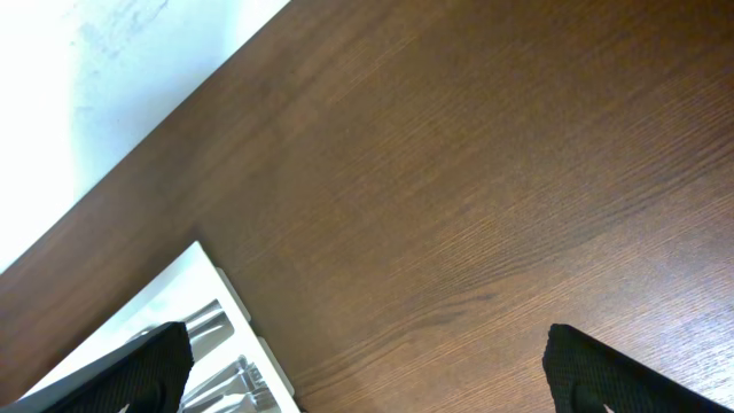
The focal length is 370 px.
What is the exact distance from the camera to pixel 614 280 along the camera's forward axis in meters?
0.343

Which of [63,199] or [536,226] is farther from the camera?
[63,199]

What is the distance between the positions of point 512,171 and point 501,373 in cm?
20.3

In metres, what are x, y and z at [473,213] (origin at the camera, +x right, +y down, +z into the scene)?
(0.113, 0.009, 0.385)

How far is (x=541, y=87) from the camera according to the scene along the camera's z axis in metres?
0.368

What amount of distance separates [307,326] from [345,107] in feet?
0.857

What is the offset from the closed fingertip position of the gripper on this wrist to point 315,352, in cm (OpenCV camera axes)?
(-5.6, 13.8, 34.0)

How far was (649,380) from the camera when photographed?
0.064 m

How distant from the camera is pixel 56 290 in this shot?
57.8 cm

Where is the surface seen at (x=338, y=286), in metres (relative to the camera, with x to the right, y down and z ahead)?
(-0.028, 0.093, 0.429)

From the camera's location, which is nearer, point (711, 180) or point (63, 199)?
point (711, 180)

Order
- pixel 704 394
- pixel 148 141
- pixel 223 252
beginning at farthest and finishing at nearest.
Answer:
pixel 148 141
pixel 223 252
pixel 704 394

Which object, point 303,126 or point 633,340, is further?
point 303,126

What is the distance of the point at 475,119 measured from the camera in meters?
0.387

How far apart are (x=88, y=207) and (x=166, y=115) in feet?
0.649

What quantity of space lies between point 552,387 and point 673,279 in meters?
0.329

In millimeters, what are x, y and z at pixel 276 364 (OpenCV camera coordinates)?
(-103, 189, 441)

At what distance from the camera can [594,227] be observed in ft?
1.146

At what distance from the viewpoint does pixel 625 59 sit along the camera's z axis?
346 millimetres

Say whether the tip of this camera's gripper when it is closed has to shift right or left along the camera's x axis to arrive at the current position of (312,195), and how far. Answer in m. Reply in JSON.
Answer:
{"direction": "left", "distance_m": 0.061}

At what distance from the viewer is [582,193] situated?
0.353 meters

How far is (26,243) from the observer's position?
23.39 inches

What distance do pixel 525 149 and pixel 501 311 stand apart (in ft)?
0.538

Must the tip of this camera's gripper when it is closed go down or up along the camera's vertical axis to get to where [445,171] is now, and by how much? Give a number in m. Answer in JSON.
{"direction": "up", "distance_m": 0.070}

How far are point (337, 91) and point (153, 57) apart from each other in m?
0.215

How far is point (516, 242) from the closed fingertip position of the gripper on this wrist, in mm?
315

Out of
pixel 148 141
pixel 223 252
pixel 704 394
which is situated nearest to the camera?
pixel 704 394
